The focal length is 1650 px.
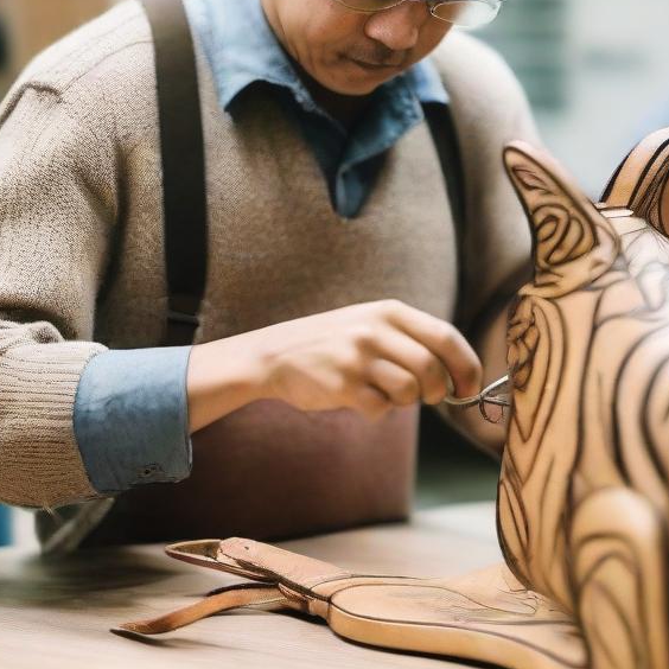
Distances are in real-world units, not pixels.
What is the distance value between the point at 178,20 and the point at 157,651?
679 mm

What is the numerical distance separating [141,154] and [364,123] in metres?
0.26

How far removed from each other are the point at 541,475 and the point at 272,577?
334mm

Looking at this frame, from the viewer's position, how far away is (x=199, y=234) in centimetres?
162

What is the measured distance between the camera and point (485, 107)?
185cm

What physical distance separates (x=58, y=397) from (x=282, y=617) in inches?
10.4

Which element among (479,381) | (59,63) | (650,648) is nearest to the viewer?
(650,648)

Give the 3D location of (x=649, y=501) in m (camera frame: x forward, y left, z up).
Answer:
(1.08, -0.21, -0.11)

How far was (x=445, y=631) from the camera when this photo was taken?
1.26 m

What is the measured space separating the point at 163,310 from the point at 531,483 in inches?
21.9

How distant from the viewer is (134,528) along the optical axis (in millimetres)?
1691

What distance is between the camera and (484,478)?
5.84 metres

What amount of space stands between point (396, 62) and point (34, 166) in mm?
355

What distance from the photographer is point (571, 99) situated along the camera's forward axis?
264 inches

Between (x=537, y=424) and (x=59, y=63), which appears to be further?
(x=59, y=63)

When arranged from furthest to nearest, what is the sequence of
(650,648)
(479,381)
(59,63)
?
(59,63)
(479,381)
(650,648)

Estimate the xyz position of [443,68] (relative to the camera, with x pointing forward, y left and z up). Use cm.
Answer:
(185, -12, 30)

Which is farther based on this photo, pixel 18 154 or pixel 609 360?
pixel 18 154

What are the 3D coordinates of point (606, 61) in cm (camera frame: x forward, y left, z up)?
(665, -111, 112)

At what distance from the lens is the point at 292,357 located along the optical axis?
1.33 m

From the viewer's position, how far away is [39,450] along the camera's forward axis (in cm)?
141

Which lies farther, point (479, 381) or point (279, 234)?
point (279, 234)

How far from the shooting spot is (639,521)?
3.51 ft
